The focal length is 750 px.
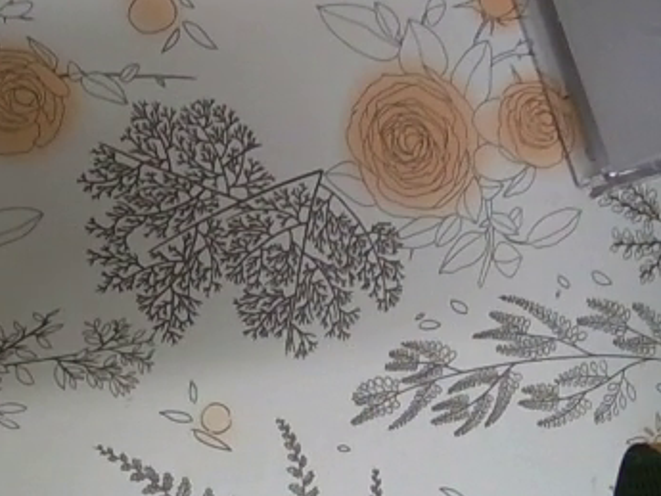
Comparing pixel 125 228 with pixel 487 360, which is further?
pixel 487 360

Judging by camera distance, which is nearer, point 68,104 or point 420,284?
point 68,104

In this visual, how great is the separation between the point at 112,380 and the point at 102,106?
0.066m

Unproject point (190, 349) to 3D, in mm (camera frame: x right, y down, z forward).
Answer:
(-34, 24, 178)

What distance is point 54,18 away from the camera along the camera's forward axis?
174 millimetres

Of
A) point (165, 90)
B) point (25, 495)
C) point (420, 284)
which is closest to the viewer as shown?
point (25, 495)

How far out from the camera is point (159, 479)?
172 millimetres

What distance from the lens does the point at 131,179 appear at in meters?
0.177

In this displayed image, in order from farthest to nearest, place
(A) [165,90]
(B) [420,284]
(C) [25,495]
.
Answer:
(B) [420,284], (A) [165,90], (C) [25,495]

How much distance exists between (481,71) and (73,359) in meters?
0.138

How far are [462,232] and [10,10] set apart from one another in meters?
0.131

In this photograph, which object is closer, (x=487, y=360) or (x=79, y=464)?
(x=79, y=464)

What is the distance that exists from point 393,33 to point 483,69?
0.097 feet

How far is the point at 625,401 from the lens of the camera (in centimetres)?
22.4

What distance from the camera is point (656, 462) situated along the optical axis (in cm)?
9.1

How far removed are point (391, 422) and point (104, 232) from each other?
8.7 cm

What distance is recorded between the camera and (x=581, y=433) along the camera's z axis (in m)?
0.217

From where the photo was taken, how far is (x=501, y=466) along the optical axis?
207 mm

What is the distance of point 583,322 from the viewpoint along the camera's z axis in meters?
0.222

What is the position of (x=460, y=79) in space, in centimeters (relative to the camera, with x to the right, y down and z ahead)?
(3.7, -4.8, 21.6)

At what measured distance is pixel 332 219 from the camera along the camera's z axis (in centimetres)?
19.6

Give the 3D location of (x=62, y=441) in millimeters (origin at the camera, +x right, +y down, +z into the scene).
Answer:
(-61, 44, 165)

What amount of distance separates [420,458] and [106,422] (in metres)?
0.081
